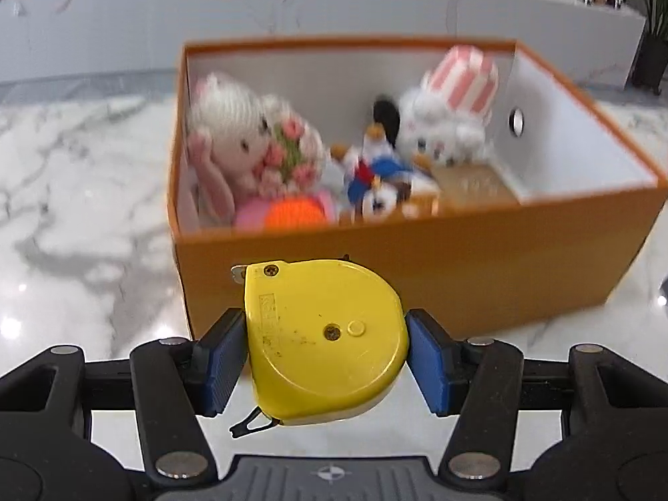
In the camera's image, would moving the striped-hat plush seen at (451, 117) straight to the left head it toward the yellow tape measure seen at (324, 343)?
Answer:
Yes.
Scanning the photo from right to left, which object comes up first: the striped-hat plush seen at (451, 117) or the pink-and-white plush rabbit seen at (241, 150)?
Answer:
The striped-hat plush.
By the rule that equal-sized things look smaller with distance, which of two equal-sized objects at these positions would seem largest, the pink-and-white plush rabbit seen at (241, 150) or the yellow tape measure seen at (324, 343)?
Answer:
The yellow tape measure.
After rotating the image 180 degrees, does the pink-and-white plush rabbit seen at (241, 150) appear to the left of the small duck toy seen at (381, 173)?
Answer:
No.
